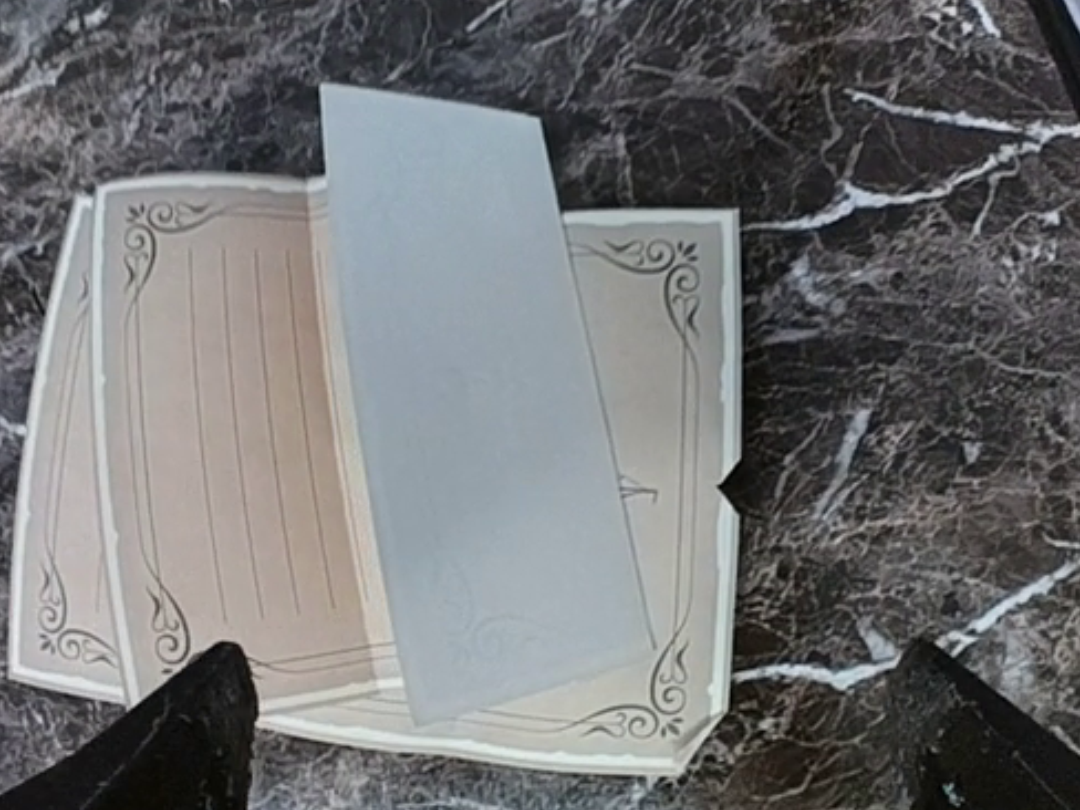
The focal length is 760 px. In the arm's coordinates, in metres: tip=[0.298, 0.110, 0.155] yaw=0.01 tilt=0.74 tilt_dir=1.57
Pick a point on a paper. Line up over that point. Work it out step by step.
Paper: at (512, 583)
Going straight down, the gripper lands at: (569, 608)
Gap right in the picture ≈ -0.016 m
Gap up in the picture ≈ 0.008 m
Picture right, in the arm's axes = (cos(yaw), sin(yaw)) = (cos(0.01), sin(0.01)) = (1.000, 0.010)
Picture up, in the arm's axes = (-sin(yaw), cos(yaw)) = (-0.010, 1.000)
Move = gap right × picture right + gap up × picture up = -0.016 × (1.000, 0.010) + 0.008 × (-0.010, 1.000) = (-0.016, 0.008) m
Target = tip + move = (0.298, 0.110) + (-0.016, 0.008) = (0.282, 0.118) m
Distance to move = √((-0.016)² + 0.008²) = 0.018 m
Lined up before the move (within 0.02 m)? 0.018 < 0.02, so yes
